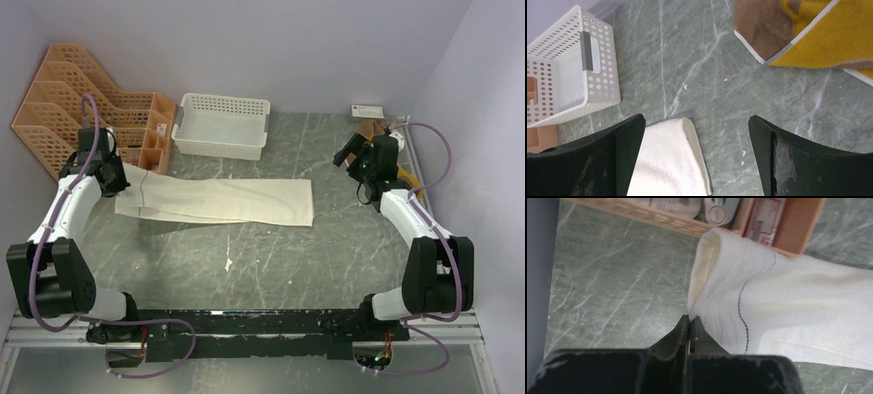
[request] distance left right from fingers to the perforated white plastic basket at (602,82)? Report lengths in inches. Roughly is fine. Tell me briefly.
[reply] Looks like 8 inches to the left.
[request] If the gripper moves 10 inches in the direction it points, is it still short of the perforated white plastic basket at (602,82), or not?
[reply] nope
